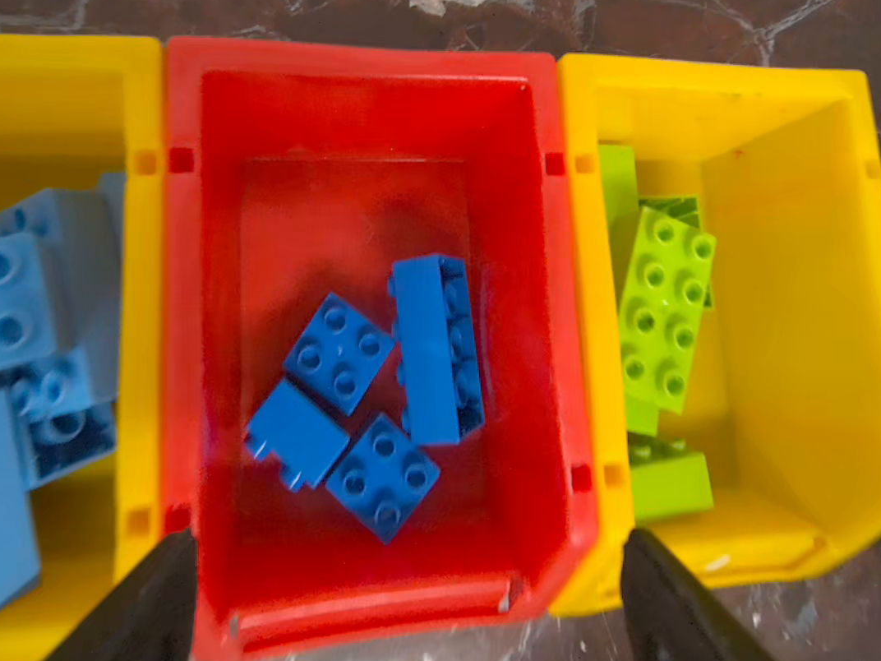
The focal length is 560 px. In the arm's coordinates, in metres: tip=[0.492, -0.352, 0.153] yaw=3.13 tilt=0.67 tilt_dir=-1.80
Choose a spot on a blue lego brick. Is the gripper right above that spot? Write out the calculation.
Blue lego brick: at (380, 483)
Where the gripper would land: (350, 458)
Gap right in the image ≈ 0.011 m
Gap up in the image ≈ -0.009 m
Image right, in the arm's axes = (cos(yaw), sin(yaw)) = (cos(3.13), sin(3.13)) = (-1.000, 0.012)
Image up, in the arm's axes = (-sin(yaw), cos(yaw)) = (-0.012, -1.000)
Move = gap right × image right + gap up × image up = 0.011 × (-1.000, 0.012) + (-0.009) × (-0.012, -1.000) = (-0.011, 0.009) m
Target = tip + move = (0.492, -0.352) + (-0.011, 0.009) = (0.481, -0.343) m
Length of the move = √((-0.011)² + 0.009²) = 0.014 m
Lined up (within 0.02 m)? 0.014 < 0.02, so yes
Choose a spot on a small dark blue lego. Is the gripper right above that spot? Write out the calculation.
Small dark blue lego: at (292, 431)
Where the gripper would land: (350, 458)
Gap right in the image ≈ -0.021 m
Gap up in the image ≈ 0.011 m
Image right, in the arm's axes = (cos(yaw), sin(yaw)) = (cos(3.13), sin(3.13)) = (-1.000, 0.012)
Image up, in the arm's axes = (-sin(yaw), cos(yaw)) = (-0.012, -1.000)
Move = gap right × image right + gap up × image up = -0.021 × (-1.000, 0.012) + 0.011 × (-0.012, -1.000) = (0.021, -0.011) m
Target = tip + move = (0.492, -0.352) + (0.021, -0.011) = (0.513, -0.363) m
Length of the move = √(0.021² + (-0.011)²) = 0.024 m
Lined up (within 0.02 m)? 0.024 ≥ 0.02, so no
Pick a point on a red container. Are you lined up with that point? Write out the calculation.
Red container: at (348, 160)
Where the gripper would land: (350, 458)
Gap right in the image ≈ -0.001 m
Gap up in the image ≈ 0.112 m
Image right, in the arm's axes = (cos(yaw), sin(yaw)) = (cos(3.13), sin(3.13)) = (-1.000, 0.012)
Image up, in the arm's axes = (-sin(yaw), cos(yaw)) = (-0.012, -1.000)
Move = gap right × image right + gap up × image up = -0.001 × (-1.000, 0.012) + 0.112 × (-0.012, -1.000) = (0.000, -0.112) m
Target = tip + move = (0.492, -0.352) + (0.000, -0.112) = (0.492, -0.464) m
Length of the move = √(0.000² + (-0.112)²) = 0.112 m
Lined up (within 0.02 m)? 0.112 ≥ 0.02, so no
